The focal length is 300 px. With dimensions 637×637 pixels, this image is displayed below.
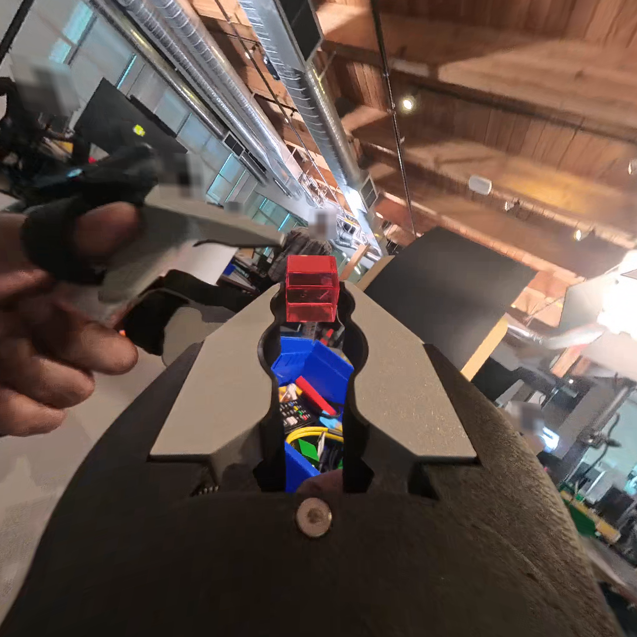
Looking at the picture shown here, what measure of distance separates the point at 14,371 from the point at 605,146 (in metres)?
3.868

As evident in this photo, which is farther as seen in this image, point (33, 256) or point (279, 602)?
point (33, 256)

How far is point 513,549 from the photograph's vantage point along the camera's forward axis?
49 millimetres

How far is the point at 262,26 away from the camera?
2418 millimetres

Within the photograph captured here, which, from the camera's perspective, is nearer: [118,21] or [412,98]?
[412,98]

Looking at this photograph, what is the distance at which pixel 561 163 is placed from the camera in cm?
296.0

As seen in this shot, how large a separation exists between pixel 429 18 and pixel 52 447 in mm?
3628

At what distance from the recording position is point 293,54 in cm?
247.9

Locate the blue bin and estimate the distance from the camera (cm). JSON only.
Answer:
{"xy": [317, 364], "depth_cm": 55.4}

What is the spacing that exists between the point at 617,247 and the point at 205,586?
5.004 m

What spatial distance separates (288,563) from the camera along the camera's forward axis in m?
0.046

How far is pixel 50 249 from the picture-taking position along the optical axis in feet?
0.414

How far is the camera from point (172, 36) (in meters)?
4.161

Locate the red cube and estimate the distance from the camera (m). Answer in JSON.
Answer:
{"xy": [311, 289], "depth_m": 0.135}

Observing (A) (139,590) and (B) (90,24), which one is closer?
(A) (139,590)

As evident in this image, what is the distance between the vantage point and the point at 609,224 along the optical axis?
2822 millimetres

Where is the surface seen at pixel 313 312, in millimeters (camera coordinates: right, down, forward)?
(-2, -3, 143)

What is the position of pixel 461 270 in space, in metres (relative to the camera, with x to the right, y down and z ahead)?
(0.356, -0.121, 0.742)

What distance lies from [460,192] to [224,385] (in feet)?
17.394
